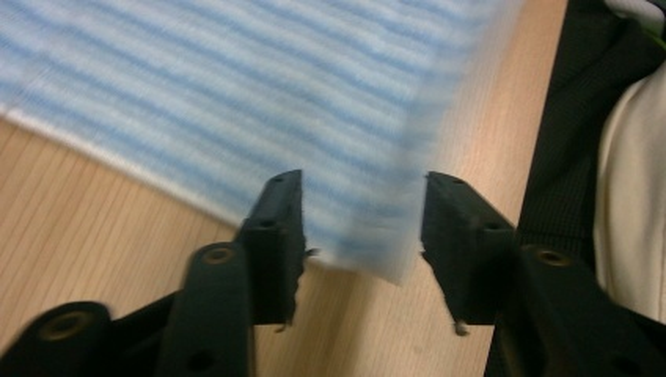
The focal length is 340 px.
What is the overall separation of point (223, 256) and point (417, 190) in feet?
0.386

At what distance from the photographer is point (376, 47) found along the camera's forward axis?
0.185 m

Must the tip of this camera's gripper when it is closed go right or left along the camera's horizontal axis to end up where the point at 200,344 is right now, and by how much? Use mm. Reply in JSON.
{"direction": "left", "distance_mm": 29}

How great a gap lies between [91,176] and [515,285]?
18.6 cm

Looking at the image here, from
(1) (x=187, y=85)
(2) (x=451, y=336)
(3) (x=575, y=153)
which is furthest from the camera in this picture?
(3) (x=575, y=153)

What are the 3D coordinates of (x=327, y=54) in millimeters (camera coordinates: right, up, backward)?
(-3, 73, -183)

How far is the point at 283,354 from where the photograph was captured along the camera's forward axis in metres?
0.151

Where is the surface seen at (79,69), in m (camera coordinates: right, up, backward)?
(-0.133, 0.063, -0.178)

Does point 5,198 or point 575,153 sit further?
point 575,153

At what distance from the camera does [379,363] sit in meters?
0.151

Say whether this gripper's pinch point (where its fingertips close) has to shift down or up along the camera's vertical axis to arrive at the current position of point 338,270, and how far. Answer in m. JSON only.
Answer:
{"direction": "down", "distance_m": 0.031}

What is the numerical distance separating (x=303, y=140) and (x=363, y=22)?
0.076 meters

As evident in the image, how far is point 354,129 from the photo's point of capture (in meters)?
0.175

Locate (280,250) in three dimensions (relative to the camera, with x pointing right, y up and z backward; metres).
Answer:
(-0.012, -0.014, -0.077)

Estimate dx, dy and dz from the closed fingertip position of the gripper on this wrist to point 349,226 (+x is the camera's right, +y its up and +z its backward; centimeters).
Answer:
(-0.2, -1.1, -5.1)

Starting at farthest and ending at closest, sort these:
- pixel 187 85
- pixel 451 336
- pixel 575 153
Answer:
pixel 575 153
pixel 187 85
pixel 451 336

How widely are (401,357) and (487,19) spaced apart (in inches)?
7.25

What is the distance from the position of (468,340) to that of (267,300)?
0.115 metres

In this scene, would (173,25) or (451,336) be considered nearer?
(451,336)

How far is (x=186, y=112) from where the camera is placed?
6.86 inches

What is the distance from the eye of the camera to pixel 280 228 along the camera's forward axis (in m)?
0.077

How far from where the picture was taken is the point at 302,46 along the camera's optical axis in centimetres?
18.4

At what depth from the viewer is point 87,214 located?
0.163 metres

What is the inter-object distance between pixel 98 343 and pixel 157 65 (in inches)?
6.45

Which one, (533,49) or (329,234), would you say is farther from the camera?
(533,49)

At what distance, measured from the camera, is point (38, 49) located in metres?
0.180

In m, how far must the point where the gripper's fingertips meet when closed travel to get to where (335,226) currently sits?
0.052
